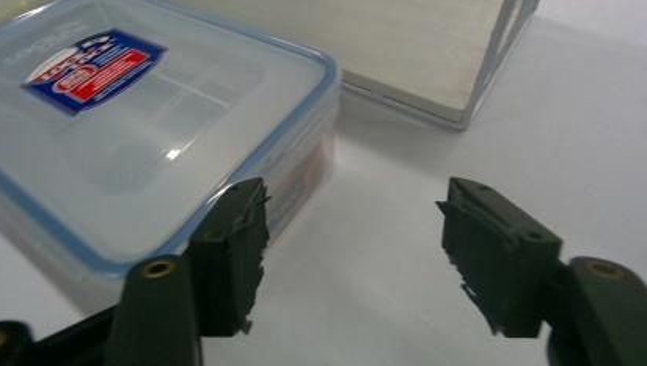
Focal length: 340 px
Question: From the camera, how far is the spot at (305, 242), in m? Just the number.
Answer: 0.174

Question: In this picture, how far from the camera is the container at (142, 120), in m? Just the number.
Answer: 0.135

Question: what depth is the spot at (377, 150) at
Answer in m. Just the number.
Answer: 0.206

